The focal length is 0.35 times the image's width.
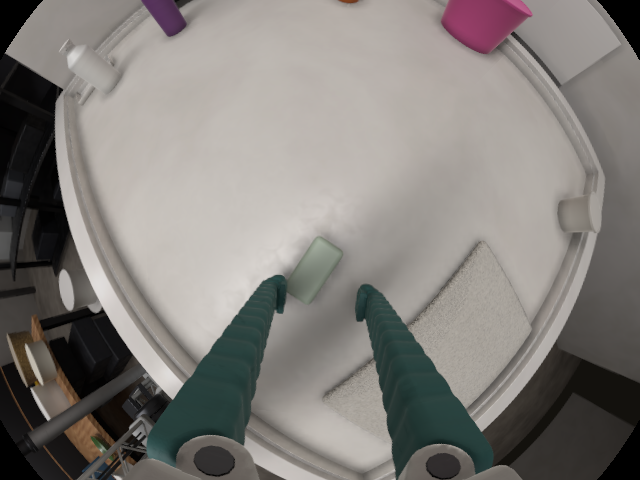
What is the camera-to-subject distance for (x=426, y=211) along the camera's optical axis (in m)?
0.345

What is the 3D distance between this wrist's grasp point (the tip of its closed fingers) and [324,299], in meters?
0.053

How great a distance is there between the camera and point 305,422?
1.107 feet

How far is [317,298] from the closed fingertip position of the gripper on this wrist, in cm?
5.3

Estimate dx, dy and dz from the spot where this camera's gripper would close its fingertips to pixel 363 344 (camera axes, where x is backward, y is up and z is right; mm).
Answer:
(-48, -99, 72)

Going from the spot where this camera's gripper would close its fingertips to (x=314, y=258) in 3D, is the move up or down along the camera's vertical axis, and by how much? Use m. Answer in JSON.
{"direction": "up", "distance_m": 0.051}

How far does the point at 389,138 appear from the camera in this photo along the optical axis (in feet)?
1.142

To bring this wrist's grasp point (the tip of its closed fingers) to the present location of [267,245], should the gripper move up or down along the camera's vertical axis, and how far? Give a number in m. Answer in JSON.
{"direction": "up", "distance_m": 0.070}

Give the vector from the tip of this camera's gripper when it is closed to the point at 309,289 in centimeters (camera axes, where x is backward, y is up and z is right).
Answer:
(-2.7, 0.6, -1.7)

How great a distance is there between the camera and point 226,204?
1.138ft

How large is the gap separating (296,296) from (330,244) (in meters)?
0.092

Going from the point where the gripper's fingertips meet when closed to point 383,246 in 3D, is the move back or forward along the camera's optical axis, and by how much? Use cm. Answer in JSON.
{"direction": "forward", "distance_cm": 5.1}

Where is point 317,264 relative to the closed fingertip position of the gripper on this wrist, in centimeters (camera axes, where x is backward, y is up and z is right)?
(-2.7, 4.3, -0.6)

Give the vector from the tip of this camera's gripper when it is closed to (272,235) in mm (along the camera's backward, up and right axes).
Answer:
(-53, 85, -77)

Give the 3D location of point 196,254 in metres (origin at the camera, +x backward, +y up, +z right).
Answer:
(-0.345, -0.025, -0.216)

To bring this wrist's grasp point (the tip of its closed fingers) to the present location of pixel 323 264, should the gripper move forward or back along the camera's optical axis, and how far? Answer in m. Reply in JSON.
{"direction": "forward", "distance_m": 0.027}

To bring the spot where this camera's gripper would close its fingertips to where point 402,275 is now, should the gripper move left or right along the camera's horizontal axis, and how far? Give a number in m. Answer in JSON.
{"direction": "right", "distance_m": 0.134}

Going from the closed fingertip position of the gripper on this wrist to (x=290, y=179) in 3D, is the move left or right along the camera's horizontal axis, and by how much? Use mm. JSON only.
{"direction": "left", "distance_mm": 50}

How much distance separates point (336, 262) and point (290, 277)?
0.072m

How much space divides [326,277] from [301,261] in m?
0.044
